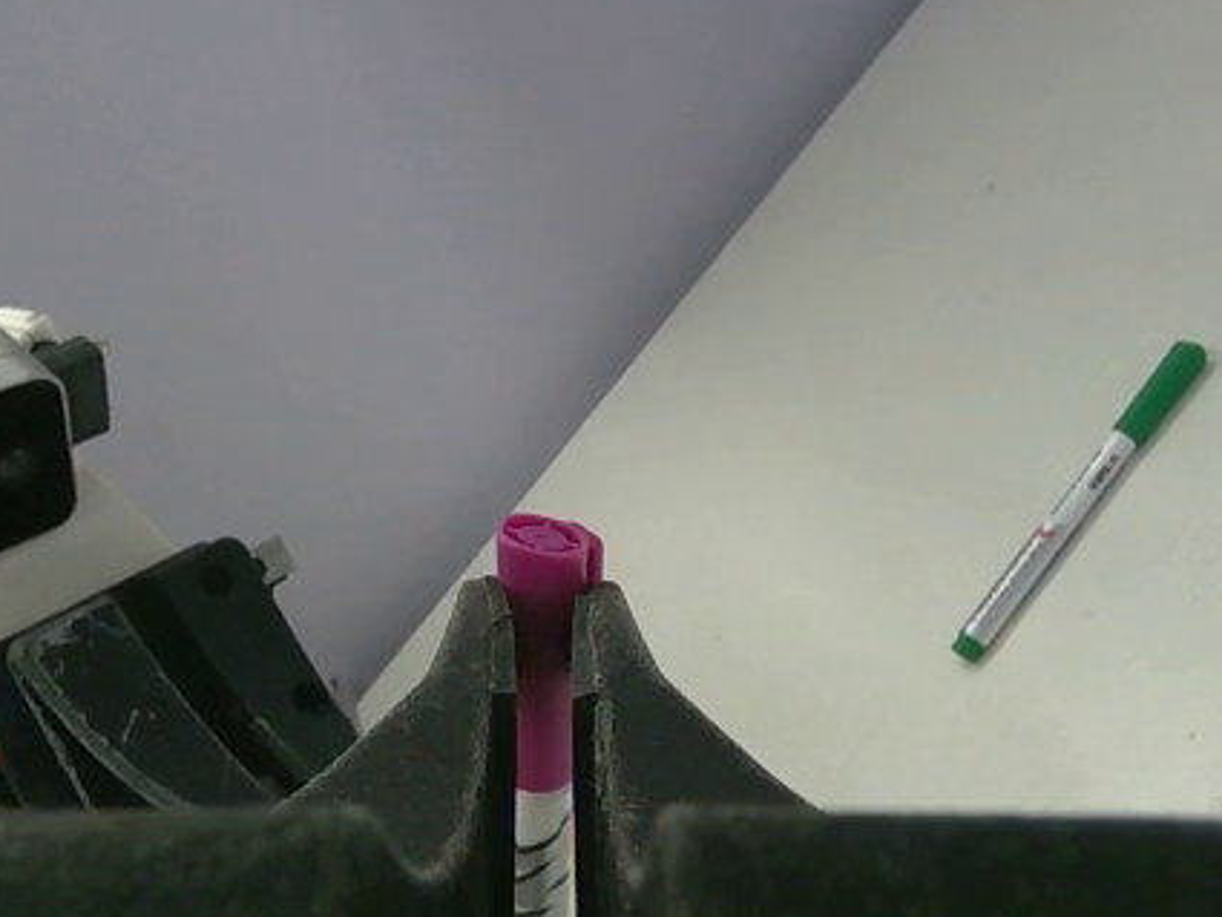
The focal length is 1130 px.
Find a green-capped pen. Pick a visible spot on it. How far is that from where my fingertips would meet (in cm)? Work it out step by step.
Where the fingertips would meet: at (547, 603), depth ≈ 15.0 cm
Green-capped pen: at (1186, 360), depth ≈ 40.7 cm
Ahead = object depth - fingertip depth = 40.7 - 15.0 = 25.7 cm
Right of the fingertips ≈ 23.0 cm
Down from the fingertips ≈ -6.0 cm
Total distance = √(ahead² + right² + down²) = √(25.7² + 23.0² + (-6.0)²) = 35.0 cm
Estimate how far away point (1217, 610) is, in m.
0.349
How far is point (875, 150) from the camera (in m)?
0.711
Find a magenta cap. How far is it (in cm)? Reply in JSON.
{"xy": [547, 556], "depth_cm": 13.8}
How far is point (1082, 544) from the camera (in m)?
0.404
